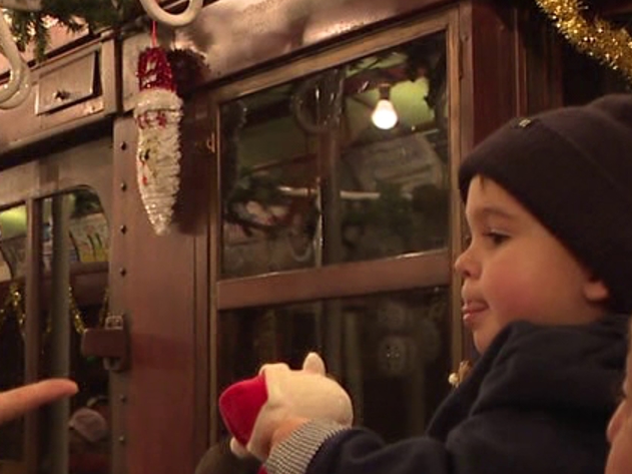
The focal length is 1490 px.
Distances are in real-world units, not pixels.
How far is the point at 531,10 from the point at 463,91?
0.21 metres

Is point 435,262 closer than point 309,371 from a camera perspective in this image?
No

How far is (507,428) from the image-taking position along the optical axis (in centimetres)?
136

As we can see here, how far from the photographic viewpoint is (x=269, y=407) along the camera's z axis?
1.50 m

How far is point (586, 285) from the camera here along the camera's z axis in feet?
4.90

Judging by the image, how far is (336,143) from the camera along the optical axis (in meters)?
3.27

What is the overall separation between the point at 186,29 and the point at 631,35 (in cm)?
118

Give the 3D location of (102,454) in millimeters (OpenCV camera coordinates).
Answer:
(-593, 605, 4092)

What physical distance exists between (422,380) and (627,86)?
70 cm

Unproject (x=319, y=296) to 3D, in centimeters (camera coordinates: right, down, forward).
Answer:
(0, 13, 325)

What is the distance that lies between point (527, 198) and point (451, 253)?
141cm

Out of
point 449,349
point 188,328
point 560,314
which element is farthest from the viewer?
point 188,328

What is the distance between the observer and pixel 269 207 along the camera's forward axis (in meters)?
3.44

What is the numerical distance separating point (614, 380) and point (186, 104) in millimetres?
2361

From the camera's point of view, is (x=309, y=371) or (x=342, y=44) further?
(x=342, y=44)

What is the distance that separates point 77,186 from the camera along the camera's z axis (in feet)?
13.8

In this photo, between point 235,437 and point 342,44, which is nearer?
point 235,437

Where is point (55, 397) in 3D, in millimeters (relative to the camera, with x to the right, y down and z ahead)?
(-195, 120, 1102)

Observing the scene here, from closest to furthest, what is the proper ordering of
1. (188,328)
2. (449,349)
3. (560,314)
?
(560,314) → (449,349) → (188,328)

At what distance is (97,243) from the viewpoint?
4.21 meters

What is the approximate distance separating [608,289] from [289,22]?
6.24 ft

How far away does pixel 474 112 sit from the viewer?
2.86 meters

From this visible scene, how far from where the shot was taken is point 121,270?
386cm
